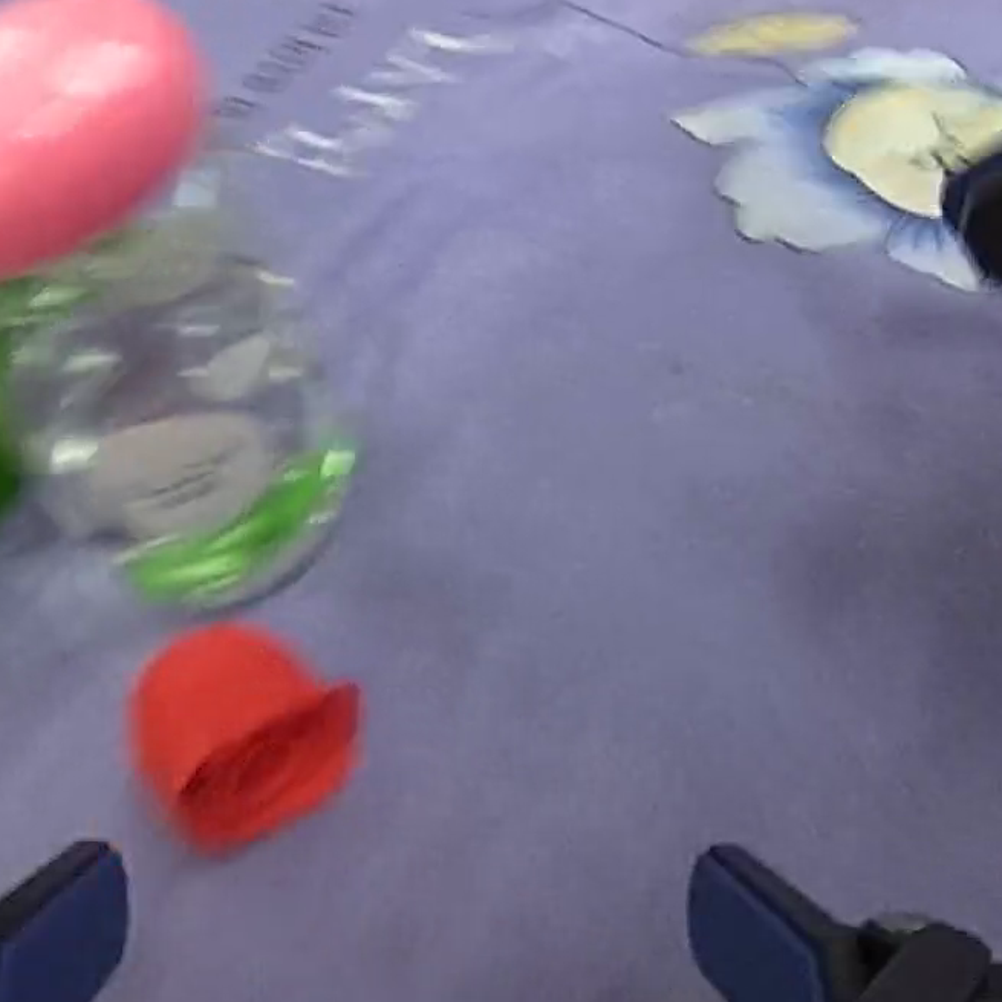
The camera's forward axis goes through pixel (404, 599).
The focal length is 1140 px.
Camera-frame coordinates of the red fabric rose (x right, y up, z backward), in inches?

(-1.3, -1.1, -8.0)

